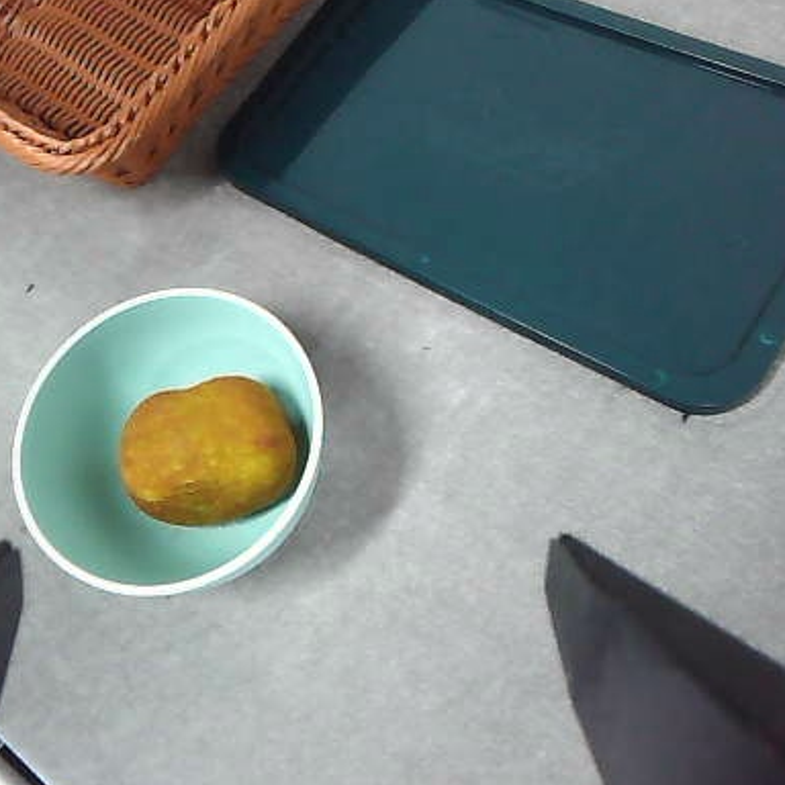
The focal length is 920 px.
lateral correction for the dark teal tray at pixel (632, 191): right
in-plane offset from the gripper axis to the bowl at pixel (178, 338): left: 1.8 in, down: 2.6 in
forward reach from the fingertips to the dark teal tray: 11.5 in
